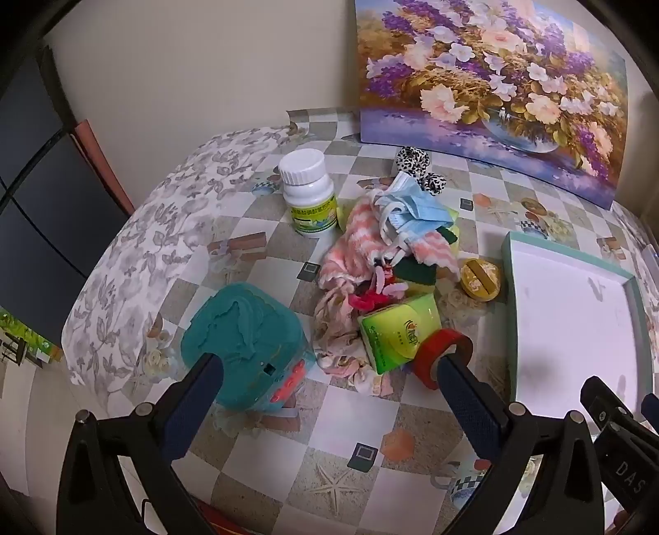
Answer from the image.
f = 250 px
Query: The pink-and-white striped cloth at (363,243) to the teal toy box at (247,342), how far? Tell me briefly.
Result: Best guess: 136 mm.
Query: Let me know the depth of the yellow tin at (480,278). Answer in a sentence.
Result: That's 233 mm.
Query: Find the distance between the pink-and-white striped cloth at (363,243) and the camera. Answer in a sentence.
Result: The pink-and-white striped cloth at (363,243) sits about 230 mm away.
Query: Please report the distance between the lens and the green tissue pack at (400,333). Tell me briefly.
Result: About 186 mm from the camera.
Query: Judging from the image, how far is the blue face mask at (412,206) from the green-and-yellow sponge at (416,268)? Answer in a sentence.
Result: I'd say 55 mm.
